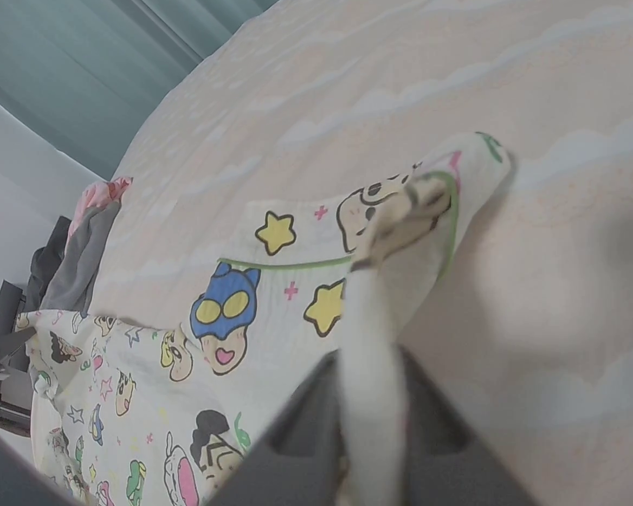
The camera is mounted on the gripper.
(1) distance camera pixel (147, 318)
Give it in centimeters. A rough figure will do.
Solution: 23 cm
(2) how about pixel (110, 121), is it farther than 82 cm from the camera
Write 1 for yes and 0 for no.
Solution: 1
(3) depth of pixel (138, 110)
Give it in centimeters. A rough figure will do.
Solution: 146 cm
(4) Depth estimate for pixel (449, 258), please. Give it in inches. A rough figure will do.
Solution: 3 in
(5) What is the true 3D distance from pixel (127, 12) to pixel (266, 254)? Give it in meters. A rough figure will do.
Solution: 1.60 m
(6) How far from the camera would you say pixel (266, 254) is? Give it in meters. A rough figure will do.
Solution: 0.15 m
